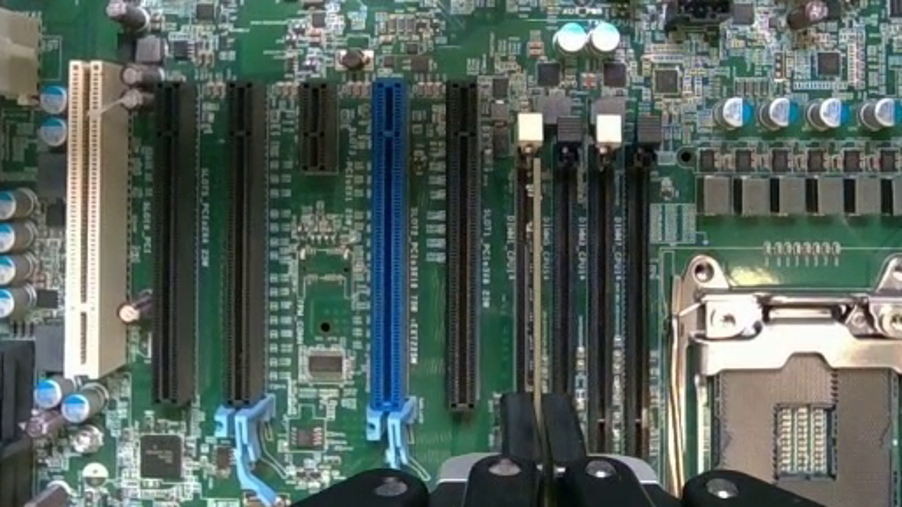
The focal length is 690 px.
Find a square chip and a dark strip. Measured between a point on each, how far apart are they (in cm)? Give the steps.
Square chip: pixel (162, 449), depth ≈ 19.9 cm
Dark strip: pixel (178, 116), depth ≈ 19.5 cm
Offset in the image plane ≈ 9.7 cm
Depth offset = 19.9 - 19.5 = 0.4 cm
Total distance = √(offset in the image plane² + depth offset²) = √(9.7² + 0.4²) = 9.7 cm
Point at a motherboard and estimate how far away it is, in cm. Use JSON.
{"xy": [357, 190], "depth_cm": 20.0}
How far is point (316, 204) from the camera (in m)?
0.20
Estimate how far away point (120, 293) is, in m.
0.20
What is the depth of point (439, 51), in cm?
20.0
